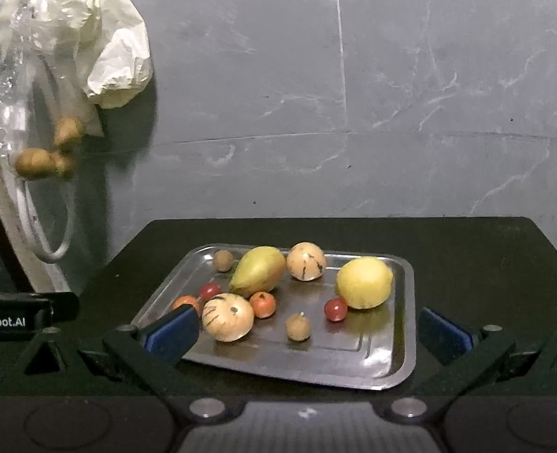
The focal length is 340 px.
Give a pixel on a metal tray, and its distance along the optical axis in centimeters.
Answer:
(379, 371), 29.8 centimeters

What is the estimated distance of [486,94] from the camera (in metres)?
0.416

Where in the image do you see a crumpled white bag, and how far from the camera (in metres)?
(115, 60), 0.458 metres

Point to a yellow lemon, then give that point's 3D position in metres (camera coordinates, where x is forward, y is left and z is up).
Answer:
[363, 283], at (0.345, -0.088, -0.058)

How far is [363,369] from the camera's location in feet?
0.999

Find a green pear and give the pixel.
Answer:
(259, 270)

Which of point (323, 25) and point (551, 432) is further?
point (323, 25)

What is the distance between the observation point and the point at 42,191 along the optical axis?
0.634 m

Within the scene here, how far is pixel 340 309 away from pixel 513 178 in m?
0.370

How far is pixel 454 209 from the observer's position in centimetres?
51.6

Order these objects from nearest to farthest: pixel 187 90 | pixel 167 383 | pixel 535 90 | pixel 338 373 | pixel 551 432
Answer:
pixel 551 432 → pixel 167 383 → pixel 338 373 → pixel 535 90 → pixel 187 90

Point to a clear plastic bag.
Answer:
(13, 78)

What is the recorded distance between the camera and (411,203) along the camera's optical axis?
1.742 feet

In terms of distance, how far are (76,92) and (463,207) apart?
67.7 cm

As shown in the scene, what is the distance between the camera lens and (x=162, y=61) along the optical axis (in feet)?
1.670

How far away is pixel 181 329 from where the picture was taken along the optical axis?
11.8cm

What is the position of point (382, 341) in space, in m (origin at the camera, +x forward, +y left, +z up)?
(0.330, -0.106, -0.119)

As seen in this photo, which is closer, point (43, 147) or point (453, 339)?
point (453, 339)

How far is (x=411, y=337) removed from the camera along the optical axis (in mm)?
311

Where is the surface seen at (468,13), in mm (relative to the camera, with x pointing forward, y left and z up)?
(367, -265, 305)

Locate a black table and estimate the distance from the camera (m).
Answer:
(490, 273), 0.388 m

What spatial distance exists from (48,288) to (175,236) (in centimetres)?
39.4

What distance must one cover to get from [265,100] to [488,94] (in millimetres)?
342
